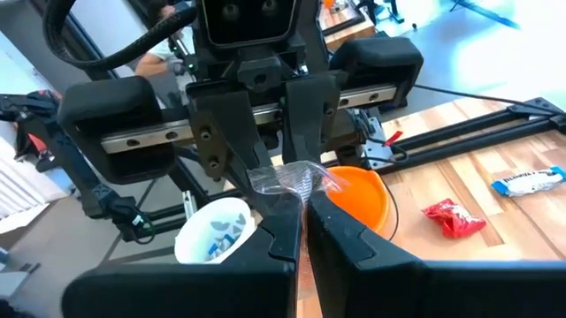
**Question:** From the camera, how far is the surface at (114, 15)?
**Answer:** 124.9 inches

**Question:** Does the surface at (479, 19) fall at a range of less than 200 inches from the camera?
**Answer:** yes

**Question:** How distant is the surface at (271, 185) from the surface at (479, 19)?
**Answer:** 147.3 inches

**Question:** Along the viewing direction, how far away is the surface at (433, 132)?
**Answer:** 24.1 inches

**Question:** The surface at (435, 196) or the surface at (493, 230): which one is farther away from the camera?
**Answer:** the surface at (435, 196)

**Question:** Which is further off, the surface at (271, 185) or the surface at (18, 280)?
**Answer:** the surface at (18, 280)

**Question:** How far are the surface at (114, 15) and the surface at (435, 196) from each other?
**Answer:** 149.2 inches

